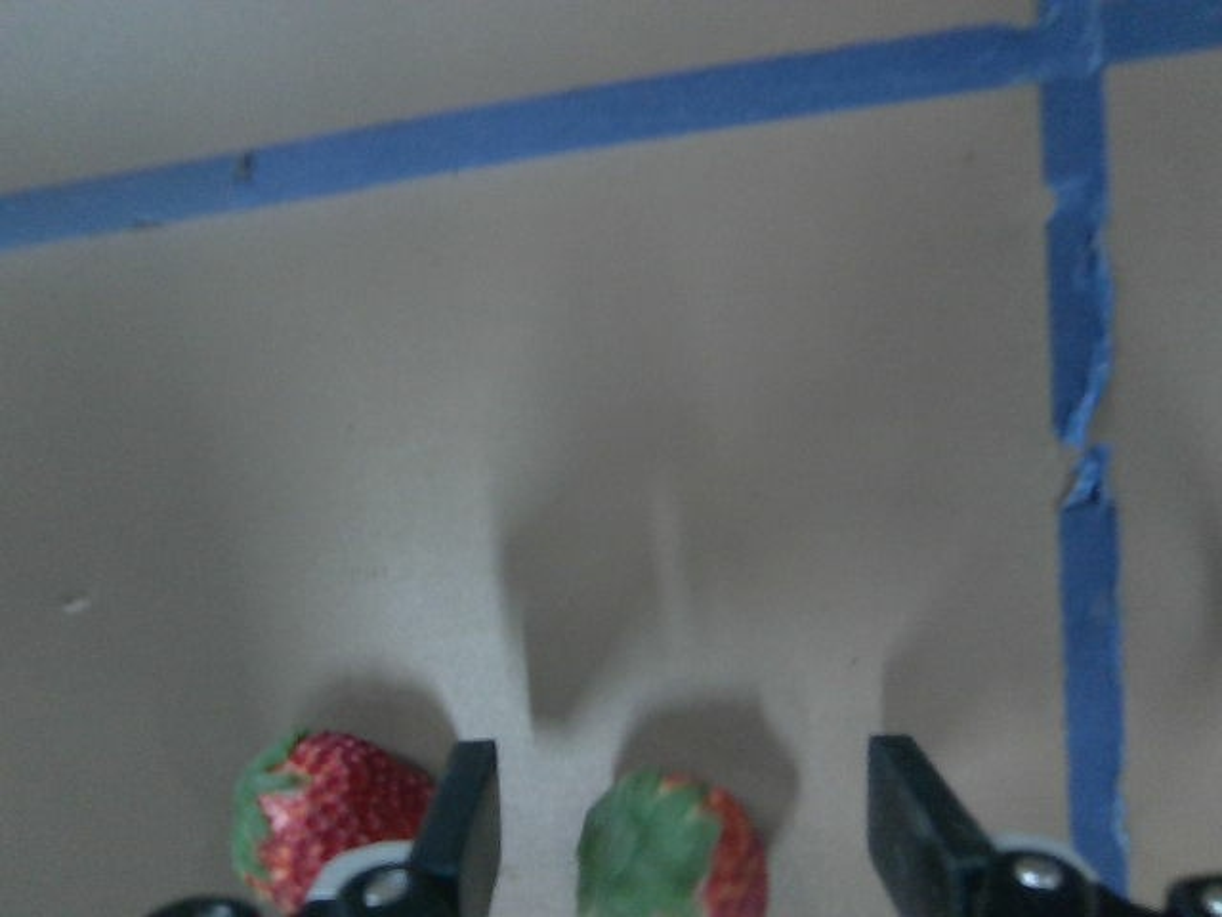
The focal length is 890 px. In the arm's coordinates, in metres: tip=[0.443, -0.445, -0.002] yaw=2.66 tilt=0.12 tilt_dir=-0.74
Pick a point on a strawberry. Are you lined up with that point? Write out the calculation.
Strawberry: at (673, 849)
Spot straight below the gripper: (681, 780)
Error right in the picture ~ 0.000 m
Error up in the picture ~ -0.001 m
Picture right, in the arm's axes = (cos(yaw), sin(yaw)) = (cos(2.66), sin(2.66)) = (-0.886, 0.463)
Picture up, in the arm's axes = (-sin(yaw), cos(yaw)) = (-0.463, -0.886)
Move = error right * picture right + error up * picture up = 0.000 * (-0.886, 0.463) + (-0.001) * (-0.463, -0.886) = (0.000, 0.001) m
Target = tip + move = (0.443, -0.445) + (0.000, 0.001) = (0.443, -0.444) m
Distance to move = sqrt(0.000**2 + 0.001**2) = 0.001 m
Lined up (within 0.02 m)? 0.001 < 0.02, so yes
